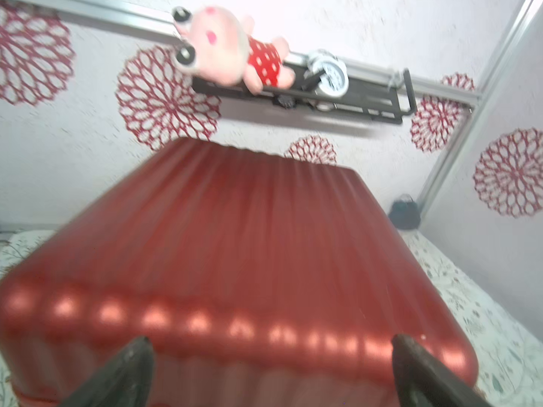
Input: Compare the depth of the spot at pixel (x=245, y=68) and the spot at pixel (x=517, y=28). Which is farther?
Output: spot at pixel (x=517, y=28)
Input: Compare the depth of the spot at pixel (x=146, y=313) and the spot at pixel (x=210, y=64). Which is farther?
Output: spot at pixel (x=210, y=64)
Input: Compare the depth of the spot at pixel (x=210, y=109) and the spot at pixel (x=421, y=218). Which is farther?
Output: spot at pixel (x=421, y=218)
Input: What's the distance from my viewpoint to the spot at pixel (x=515, y=395) in inches?
Output: 16.6
Input: Can you measure the spot at pixel (x=245, y=68) to the spot at pixel (x=421, y=218) in inches?
Output: 30.6
